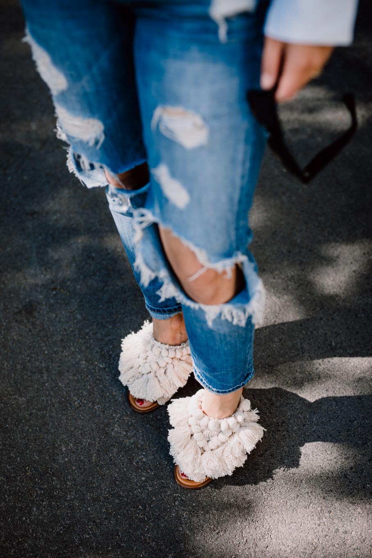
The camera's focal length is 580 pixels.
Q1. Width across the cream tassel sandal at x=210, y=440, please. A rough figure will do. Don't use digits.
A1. eighteen centimetres

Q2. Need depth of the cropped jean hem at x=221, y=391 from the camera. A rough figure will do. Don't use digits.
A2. one hundred thirteen centimetres

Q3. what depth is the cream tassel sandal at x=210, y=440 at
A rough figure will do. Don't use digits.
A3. one hundred twenty centimetres

